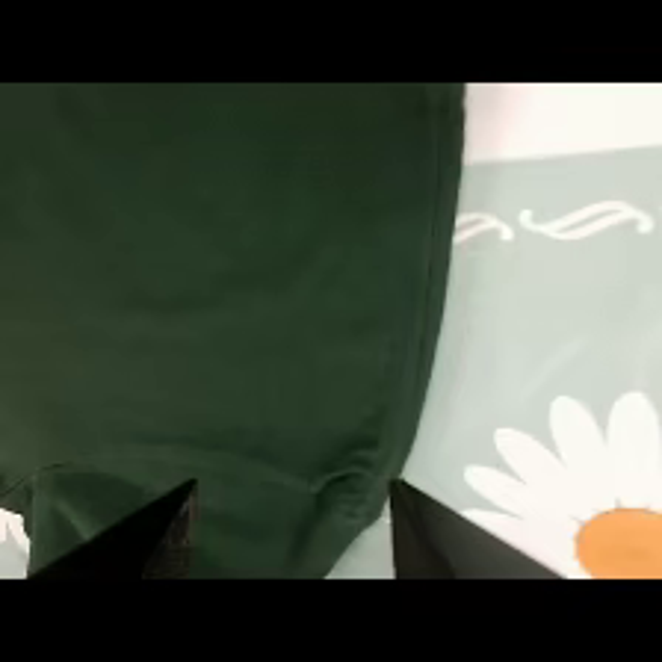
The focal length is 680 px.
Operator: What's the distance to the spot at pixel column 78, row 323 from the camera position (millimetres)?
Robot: 289
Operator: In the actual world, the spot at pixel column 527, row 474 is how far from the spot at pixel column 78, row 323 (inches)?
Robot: 7.4
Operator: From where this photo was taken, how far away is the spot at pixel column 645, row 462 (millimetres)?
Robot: 211
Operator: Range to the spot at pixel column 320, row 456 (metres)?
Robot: 0.268
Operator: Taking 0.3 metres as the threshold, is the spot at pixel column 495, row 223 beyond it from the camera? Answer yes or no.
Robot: no
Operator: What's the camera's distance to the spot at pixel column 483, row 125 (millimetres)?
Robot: 183
